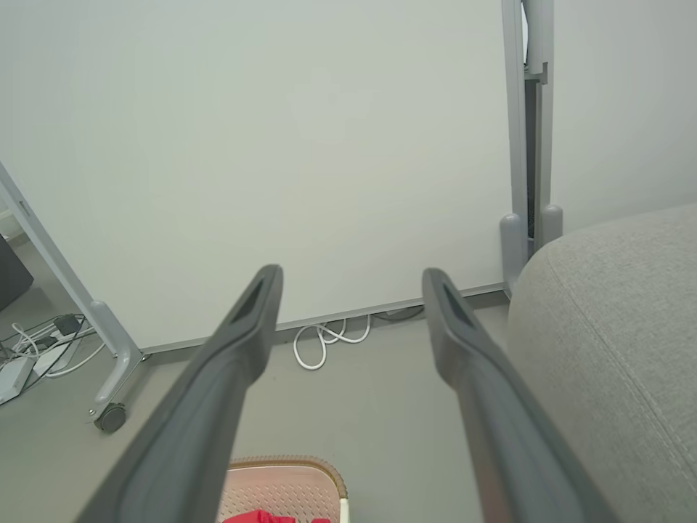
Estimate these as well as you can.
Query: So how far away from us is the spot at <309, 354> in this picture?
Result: approximately 855 millimetres
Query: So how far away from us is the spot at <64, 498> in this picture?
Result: approximately 679 millimetres
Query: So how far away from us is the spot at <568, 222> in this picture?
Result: approximately 697 millimetres
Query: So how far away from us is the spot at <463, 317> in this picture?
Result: approximately 87 millimetres
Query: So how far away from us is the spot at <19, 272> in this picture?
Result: approximately 1790 millimetres
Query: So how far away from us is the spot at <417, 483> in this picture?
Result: approximately 547 millimetres
